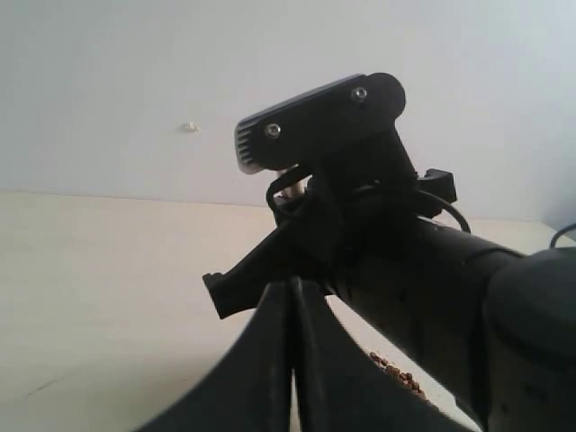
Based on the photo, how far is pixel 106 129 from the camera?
650mm

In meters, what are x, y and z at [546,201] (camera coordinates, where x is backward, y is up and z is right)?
(-1.030, -0.012, 0.599)

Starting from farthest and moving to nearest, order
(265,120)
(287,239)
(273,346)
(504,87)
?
1. (504,87)
2. (287,239)
3. (265,120)
4. (273,346)

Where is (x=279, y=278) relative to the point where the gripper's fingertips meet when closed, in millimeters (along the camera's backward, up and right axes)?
(-134, -15, -6)

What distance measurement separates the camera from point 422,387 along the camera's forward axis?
44.8cm

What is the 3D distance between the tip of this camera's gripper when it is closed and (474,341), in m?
0.083

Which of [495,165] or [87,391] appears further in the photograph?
[495,165]

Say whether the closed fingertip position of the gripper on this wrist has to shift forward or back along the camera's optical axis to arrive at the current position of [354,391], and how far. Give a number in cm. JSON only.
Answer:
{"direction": "back", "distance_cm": 5.2}

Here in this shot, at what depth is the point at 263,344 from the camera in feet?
0.277

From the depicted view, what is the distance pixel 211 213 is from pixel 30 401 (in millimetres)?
415

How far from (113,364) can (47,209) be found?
1.026ft

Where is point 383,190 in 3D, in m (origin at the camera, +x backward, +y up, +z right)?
(-0.230, 0.003, 0.051)

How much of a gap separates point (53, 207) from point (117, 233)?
10.4cm

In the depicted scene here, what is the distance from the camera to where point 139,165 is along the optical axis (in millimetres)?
689

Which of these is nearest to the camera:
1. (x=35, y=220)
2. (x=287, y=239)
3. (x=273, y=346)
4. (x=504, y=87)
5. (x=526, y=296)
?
(x=273, y=346)

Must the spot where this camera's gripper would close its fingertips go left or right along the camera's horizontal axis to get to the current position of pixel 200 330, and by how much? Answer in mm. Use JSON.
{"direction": "left", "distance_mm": 90}

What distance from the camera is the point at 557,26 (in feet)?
2.808

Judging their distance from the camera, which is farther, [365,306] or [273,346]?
[365,306]

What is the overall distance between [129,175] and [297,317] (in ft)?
2.118

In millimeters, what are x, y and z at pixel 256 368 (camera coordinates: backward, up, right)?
(-76, -30, -5)

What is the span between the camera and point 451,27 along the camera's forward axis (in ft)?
2.558

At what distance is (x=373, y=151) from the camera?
9.01 inches

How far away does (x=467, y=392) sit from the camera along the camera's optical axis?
16.8cm

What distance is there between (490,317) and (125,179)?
2.059ft

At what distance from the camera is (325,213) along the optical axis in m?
0.230

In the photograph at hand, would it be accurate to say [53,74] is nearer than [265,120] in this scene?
No

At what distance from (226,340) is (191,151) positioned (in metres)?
0.346
